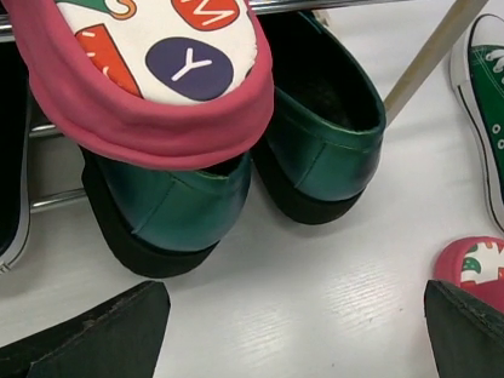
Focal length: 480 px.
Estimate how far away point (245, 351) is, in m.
0.352
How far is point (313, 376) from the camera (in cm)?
36.1
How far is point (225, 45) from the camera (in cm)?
16.0
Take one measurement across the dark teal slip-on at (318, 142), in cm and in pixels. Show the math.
True size: about 14.3 cm
Endpoints: (314, 224), (324, 28)
Size in pixels = sqrt((324 - 314)^2 + (224 - 28)^2) = 196 px
